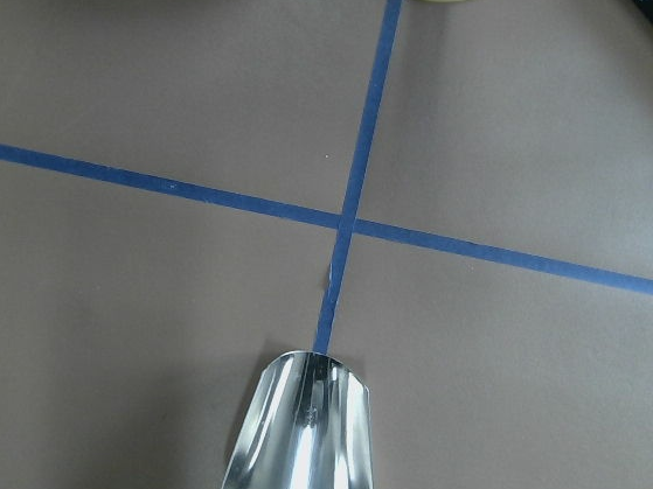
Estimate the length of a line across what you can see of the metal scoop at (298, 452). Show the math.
Actual size ≈ 8.8 cm
Opposite edges: (234, 452), (369, 452)
Size in pixels = 369 - 234 = 135 px
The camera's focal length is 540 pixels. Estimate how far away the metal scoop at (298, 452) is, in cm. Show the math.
Distance from the camera = focal length × actual size / size in pixels = 540 × 8.8 / 135 = 35.2 cm
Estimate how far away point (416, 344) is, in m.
0.370
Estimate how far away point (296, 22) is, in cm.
36.0
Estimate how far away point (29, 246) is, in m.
0.354
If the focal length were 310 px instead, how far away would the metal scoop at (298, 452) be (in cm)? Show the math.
Distance from the camera = focal length × actual size / size in pixels = 310 × 8.8 / 135 = 20.2 cm
